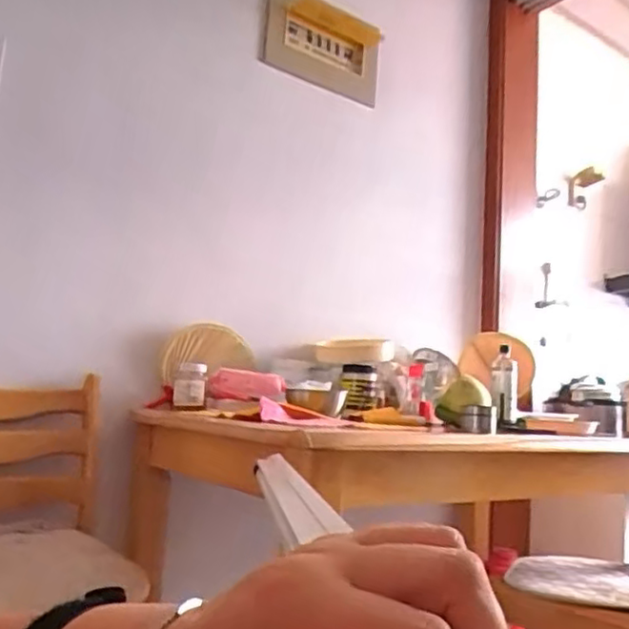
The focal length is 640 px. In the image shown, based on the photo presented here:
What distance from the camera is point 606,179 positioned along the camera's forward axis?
8.170 feet

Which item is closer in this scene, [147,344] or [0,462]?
[0,462]

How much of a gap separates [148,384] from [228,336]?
24.3cm

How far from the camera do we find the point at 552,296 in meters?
2.59

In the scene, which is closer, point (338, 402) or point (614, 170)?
point (338, 402)

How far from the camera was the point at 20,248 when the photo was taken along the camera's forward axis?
192.7 centimetres

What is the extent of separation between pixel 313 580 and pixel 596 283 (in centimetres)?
269.9

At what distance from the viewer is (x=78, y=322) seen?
179.9 centimetres

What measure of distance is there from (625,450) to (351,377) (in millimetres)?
685

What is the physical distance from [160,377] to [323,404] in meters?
0.46

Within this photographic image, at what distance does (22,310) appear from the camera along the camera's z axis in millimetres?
1797

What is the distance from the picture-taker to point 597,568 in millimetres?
1570

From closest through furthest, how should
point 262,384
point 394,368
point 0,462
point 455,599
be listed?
point 455,599 → point 0,462 → point 262,384 → point 394,368

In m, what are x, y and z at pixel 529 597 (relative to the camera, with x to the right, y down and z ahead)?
(0.439, 0.577, 1.313)

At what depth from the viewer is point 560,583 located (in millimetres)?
1427

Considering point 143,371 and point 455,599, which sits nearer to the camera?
point 455,599

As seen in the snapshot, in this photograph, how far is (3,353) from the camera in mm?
1680

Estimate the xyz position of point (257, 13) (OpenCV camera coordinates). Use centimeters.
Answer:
(-15.9, -84.5, 180.6)

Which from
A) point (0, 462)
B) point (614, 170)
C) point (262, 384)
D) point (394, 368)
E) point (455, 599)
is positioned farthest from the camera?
point (614, 170)

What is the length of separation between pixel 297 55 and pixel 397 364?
1044 mm

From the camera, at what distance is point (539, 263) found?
257.5 cm

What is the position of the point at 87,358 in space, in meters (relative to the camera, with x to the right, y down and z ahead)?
(-0.599, 0.117, 1.693)

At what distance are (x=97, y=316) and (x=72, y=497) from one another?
59.7 centimetres
